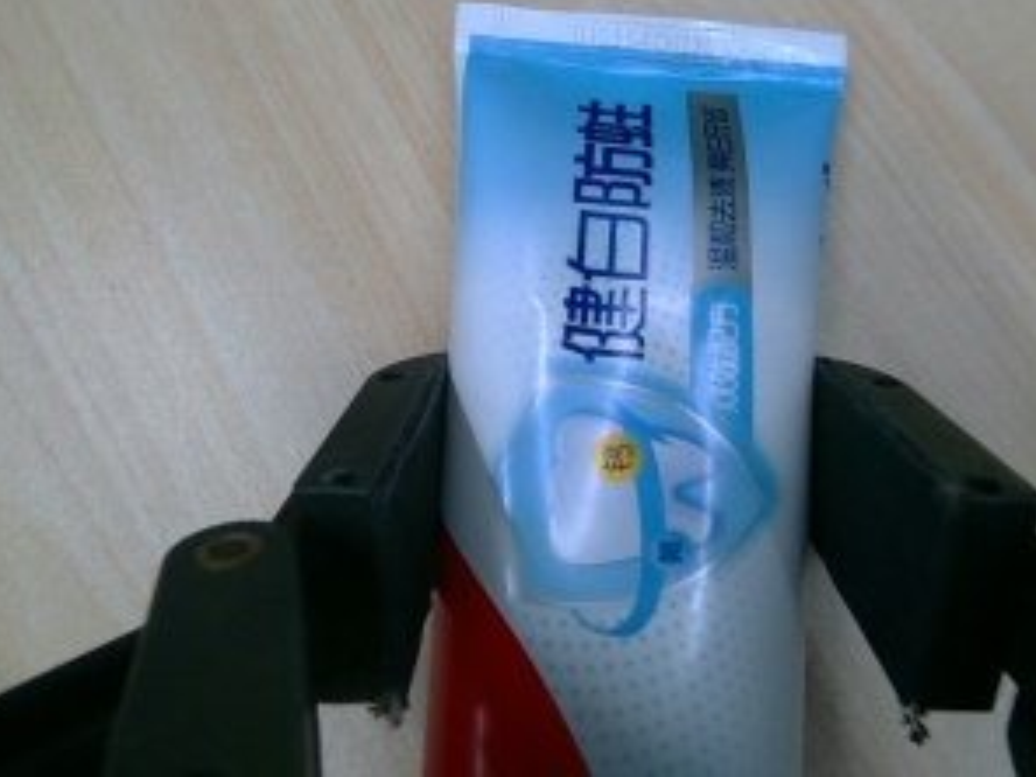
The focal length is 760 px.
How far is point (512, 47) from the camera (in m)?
0.114
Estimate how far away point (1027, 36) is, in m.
0.123
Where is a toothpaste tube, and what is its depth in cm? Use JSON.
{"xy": [649, 124], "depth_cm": 10.5}
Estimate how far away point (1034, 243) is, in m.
0.116
